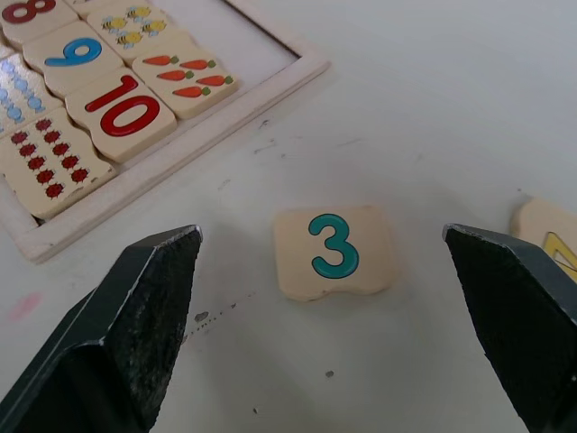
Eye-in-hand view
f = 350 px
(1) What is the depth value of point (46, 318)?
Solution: 10.0 cm
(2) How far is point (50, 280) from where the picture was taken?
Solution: 10.4 cm
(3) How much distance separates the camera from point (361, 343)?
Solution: 9.9 cm
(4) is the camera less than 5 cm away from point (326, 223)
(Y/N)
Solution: N
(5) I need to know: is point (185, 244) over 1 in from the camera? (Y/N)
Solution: Y
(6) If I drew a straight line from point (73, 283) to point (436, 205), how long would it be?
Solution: 11.8 cm
